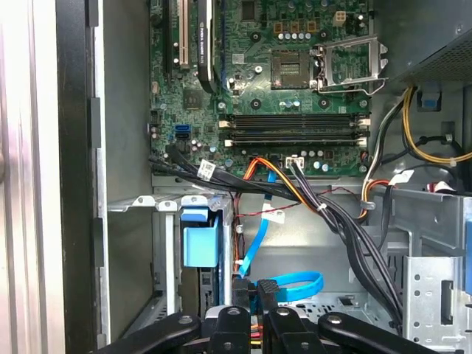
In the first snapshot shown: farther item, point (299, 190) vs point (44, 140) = point (44, 140)
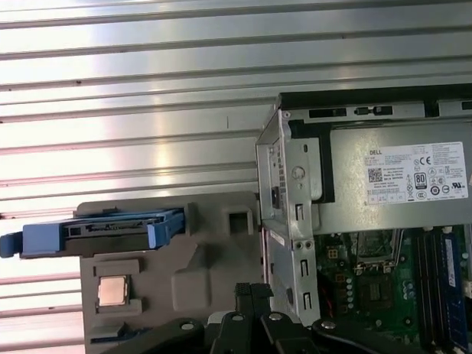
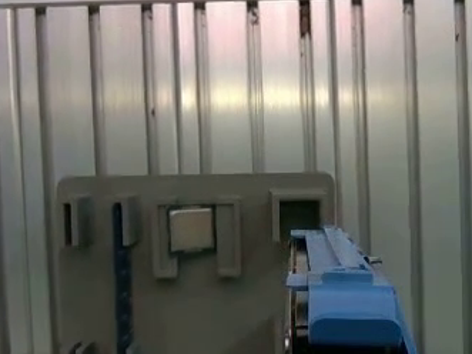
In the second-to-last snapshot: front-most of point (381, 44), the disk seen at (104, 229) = the disk seen at (104, 229)
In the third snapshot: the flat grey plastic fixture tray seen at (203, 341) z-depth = 0.431 metres
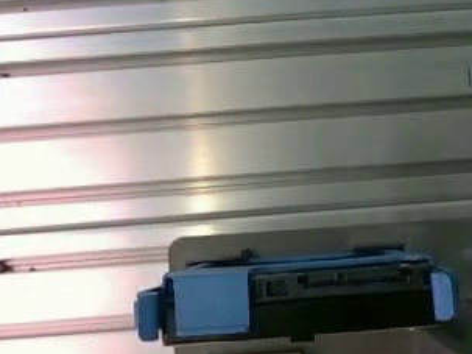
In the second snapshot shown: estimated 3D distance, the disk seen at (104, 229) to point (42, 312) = 0.240 metres
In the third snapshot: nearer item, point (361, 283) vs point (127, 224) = point (361, 283)
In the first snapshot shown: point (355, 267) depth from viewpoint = 0.230 metres
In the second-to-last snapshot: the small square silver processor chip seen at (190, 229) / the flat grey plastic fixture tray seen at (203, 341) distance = 0.087 metres
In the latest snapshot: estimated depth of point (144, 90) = 0.396 metres
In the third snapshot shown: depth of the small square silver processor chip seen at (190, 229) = 0.423 metres
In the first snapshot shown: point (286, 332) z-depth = 0.098 metres
